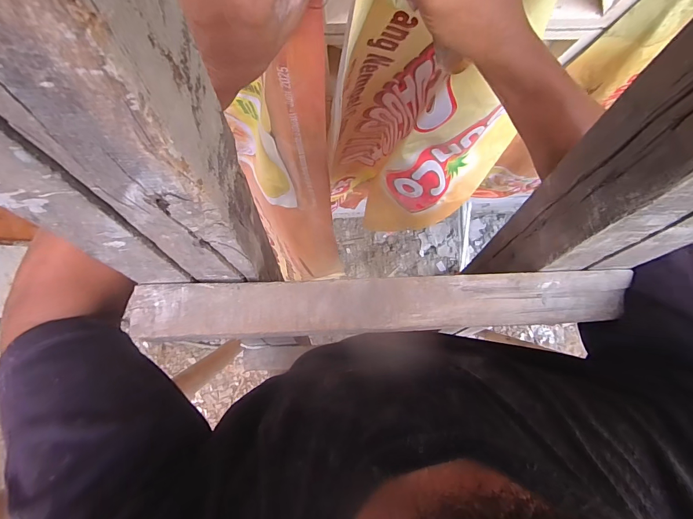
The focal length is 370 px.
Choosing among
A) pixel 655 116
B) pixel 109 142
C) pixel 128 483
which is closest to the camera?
pixel 109 142

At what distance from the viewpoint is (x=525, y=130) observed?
0.312m

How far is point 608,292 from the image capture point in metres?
0.295

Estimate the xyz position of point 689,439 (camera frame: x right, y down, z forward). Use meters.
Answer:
(0.181, 0.095, 0.193)

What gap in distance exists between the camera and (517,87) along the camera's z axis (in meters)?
0.278

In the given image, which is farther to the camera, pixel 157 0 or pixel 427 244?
pixel 427 244

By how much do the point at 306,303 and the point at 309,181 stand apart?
33.1cm

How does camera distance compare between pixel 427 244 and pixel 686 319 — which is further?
pixel 427 244

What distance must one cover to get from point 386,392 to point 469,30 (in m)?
0.251

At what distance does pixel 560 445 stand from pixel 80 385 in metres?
0.294

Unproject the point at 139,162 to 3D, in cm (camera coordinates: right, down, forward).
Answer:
(-7.9, -3.7, 14.0)

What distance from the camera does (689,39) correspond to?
15.4 cm

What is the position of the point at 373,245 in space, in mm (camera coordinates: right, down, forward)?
(173, -91, 2342)

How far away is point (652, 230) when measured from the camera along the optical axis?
217 millimetres

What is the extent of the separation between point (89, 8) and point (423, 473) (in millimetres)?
232

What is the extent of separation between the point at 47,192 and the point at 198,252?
8.5cm

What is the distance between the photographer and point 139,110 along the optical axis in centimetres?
11.5

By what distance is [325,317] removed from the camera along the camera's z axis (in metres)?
0.273

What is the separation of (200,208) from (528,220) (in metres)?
0.249

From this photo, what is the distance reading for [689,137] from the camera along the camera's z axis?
160 mm

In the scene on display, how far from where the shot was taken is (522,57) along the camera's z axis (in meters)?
0.262

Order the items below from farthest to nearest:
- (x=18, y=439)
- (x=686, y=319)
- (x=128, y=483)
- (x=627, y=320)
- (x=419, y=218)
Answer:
(x=419, y=218)
(x=627, y=320)
(x=686, y=319)
(x=18, y=439)
(x=128, y=483)

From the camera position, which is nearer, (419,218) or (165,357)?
(419,218)
